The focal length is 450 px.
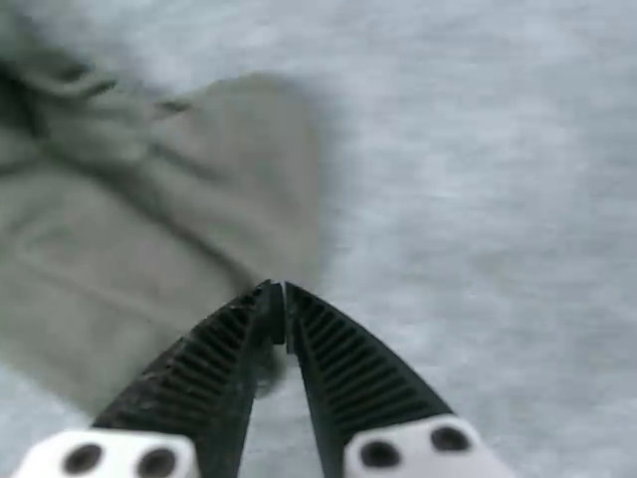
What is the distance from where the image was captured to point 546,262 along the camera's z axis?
0.601ft

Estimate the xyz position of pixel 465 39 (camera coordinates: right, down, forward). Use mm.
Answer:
(51, -64, 150)

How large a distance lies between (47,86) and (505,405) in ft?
0.754

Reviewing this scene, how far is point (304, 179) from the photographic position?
168 millimetres

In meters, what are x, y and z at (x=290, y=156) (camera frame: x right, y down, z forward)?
(-0.008, -0.027, 0.164)

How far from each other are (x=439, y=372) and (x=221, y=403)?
143 mm

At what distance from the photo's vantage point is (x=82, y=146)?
15.6 centimetres

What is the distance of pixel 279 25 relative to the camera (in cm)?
14.9

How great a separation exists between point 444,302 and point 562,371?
0.223 feet

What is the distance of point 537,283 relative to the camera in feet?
0.614

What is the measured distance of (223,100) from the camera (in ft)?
0.514

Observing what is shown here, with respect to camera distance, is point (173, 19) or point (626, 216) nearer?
point (173, 19)

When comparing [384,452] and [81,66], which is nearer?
[384,452]

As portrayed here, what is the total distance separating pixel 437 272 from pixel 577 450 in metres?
0.129

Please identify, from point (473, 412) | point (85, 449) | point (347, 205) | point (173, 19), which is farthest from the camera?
point (473, 412)

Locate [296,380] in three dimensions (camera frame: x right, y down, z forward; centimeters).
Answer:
(-0.7, 6.8, 20.6)

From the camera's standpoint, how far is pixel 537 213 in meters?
0.175

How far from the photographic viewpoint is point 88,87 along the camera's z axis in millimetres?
152

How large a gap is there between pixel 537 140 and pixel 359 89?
67 mm

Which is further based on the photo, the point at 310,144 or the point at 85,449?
the point at 310,144

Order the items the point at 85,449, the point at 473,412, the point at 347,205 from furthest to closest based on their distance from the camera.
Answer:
1. the point at 473,412
2. the point at 347,205
3. the point at 85,449

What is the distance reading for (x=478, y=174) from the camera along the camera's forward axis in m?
0.169
